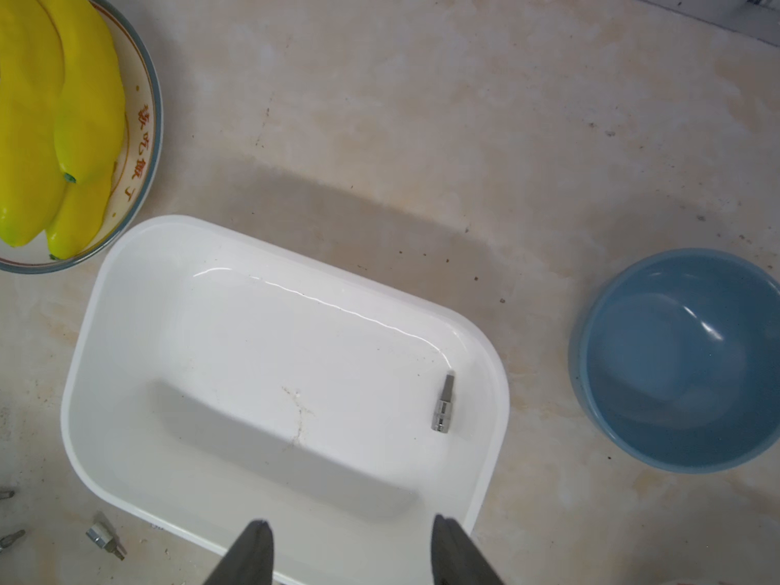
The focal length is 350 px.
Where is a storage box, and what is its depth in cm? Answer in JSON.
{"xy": [107, 347], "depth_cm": 21.6}
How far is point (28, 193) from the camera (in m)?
0.201
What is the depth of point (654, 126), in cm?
23.4
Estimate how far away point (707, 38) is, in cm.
23.1
